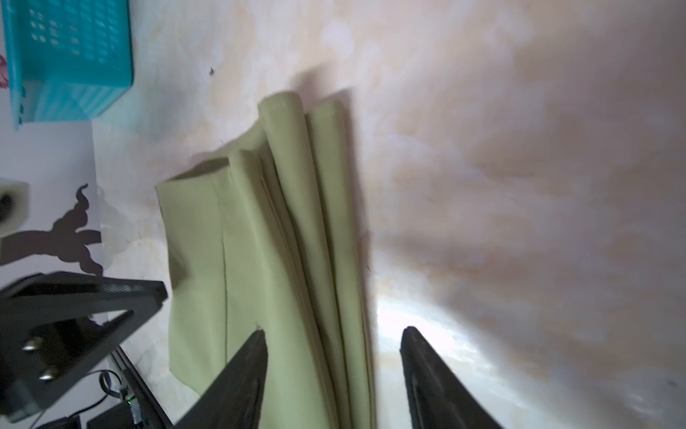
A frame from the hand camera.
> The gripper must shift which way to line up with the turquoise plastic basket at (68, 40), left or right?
Left
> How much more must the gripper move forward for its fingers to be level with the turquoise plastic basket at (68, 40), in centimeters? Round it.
About 27 centimeters
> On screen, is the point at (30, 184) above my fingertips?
Yes
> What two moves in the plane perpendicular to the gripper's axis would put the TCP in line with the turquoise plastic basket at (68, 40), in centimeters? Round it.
30 centimeters left, then 12 centimeters up
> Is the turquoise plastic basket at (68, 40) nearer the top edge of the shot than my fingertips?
Yes
